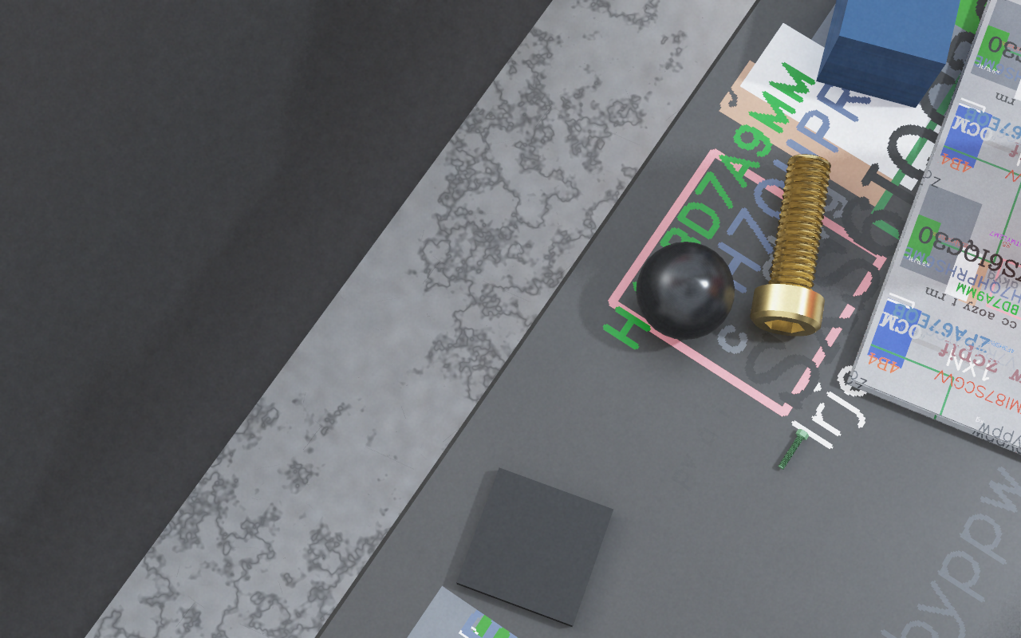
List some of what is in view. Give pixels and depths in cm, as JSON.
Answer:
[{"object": "tile", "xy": [535, 547], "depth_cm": 64.5}]

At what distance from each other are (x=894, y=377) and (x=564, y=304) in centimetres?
14.9

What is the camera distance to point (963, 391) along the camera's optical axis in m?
0.664

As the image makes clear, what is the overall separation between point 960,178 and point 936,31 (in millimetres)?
69

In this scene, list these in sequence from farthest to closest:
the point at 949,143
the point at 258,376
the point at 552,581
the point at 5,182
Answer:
the point at 258,376 → the point at 5,182 → the point at 949,143 → the point at 552,581

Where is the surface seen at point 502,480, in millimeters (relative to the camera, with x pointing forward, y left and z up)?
(653, 4, -70)

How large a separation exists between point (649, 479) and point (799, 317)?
96 mm

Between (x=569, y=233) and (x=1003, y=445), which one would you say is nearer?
(x=1003, y=445)

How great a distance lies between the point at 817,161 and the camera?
2.225 ft

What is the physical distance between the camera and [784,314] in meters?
0.652

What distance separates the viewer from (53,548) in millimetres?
1174

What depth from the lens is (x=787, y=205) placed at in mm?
675

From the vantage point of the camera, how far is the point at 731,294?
652mm

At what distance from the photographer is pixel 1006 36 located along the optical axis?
710 mm

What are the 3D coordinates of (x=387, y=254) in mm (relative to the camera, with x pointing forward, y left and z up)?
(1506, 122, 65)

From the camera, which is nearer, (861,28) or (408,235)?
(861,28)

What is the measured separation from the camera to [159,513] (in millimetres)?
1384

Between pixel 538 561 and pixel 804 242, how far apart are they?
18.2cm
